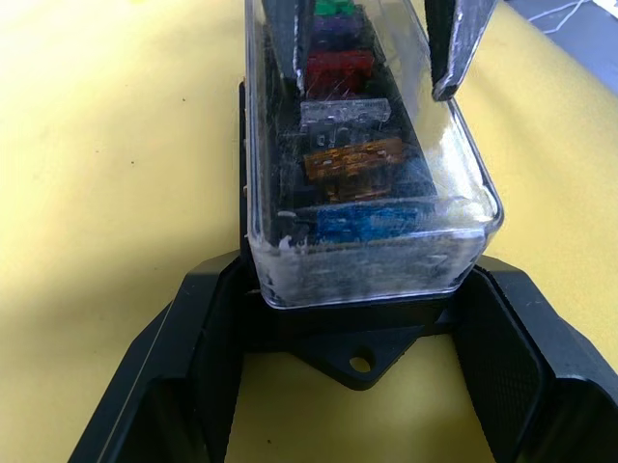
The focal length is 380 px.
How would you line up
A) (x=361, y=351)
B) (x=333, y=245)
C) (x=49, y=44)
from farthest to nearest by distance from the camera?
(x=49, y=44) > (x=361, y=351) > (x=333, y=245)

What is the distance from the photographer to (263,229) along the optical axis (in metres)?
0.063

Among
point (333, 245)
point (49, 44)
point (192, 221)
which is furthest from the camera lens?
point (49, 44)

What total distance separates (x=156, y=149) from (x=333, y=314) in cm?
9.2

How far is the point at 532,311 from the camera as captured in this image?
0.064 meters

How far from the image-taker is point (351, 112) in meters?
0.084

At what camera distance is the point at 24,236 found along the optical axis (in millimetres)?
114

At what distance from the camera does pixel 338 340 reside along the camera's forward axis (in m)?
0.081

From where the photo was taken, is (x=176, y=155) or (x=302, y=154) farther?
(x=176, y=155)

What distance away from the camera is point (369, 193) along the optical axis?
6.9cm

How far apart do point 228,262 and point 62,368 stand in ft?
0.167

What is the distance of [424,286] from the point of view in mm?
74

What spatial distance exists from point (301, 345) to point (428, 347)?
0.030 m

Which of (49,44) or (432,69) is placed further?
(49,44)

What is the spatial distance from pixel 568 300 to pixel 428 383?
0.042 metres

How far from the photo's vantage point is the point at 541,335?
6.0 cm

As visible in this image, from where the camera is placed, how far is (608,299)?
0.093 metres

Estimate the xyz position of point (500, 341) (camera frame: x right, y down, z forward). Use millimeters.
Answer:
(34, 20, 66)

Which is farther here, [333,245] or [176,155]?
[176,155]

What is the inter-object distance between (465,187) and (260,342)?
2.03 inches

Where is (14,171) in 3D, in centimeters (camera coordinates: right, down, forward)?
(-10.2, -2.0, 13.1)

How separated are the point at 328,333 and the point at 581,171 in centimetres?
9.6

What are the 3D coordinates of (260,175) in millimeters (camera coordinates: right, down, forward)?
(-9, -10, 71)
